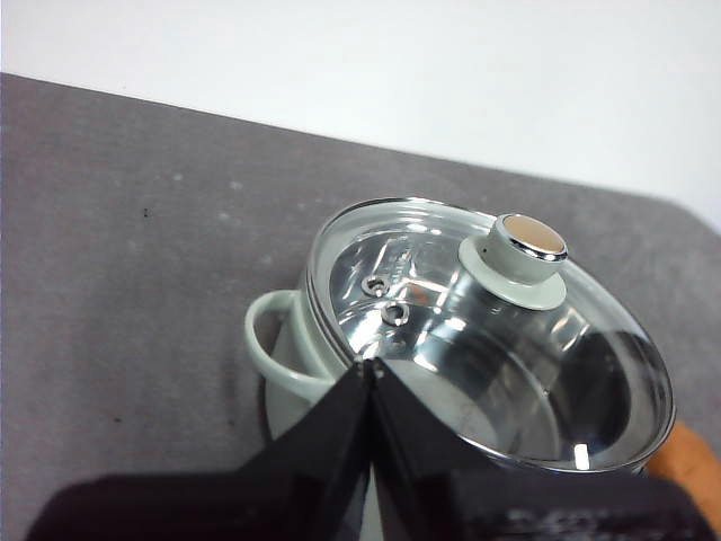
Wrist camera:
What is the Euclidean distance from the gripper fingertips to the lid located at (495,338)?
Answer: From the fingertips, the distance to the lid located at (495,338) comes to 11.6 inches.
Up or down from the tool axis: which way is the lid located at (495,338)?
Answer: In the end effector's frame, pointing straight at the lid located at (495,338) requires the gripper to move down.
